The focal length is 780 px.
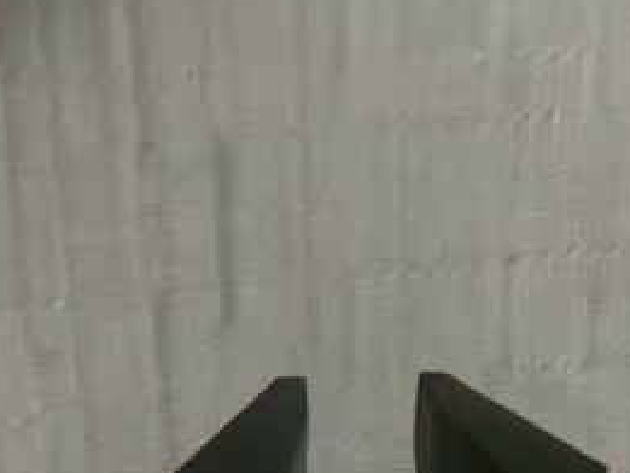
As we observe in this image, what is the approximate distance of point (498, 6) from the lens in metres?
0.134

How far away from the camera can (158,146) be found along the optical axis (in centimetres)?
12.8

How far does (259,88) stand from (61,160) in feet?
0.112

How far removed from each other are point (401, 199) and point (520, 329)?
0.034m

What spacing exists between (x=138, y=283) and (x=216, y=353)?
0.72 inches

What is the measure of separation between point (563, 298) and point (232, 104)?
0.070 metres

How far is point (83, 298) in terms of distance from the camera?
0.130 meters

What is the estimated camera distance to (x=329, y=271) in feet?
0.448

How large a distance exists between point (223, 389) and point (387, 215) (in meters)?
0.042

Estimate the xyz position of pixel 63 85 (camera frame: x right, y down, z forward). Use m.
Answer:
(-0.040, -0.024, 0.124)

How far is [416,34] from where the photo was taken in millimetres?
133

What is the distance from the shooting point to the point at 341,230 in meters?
0.136

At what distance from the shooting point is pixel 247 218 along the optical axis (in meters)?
0.133

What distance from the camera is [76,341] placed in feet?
0.429

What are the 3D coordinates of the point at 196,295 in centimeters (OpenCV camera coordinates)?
(-2.0, 1.0, 13.3)

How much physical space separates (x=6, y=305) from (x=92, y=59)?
0.043 m

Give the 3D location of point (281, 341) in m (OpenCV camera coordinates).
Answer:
(-0.006, 0.018, 0.137)

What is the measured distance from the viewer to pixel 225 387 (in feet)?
0.449
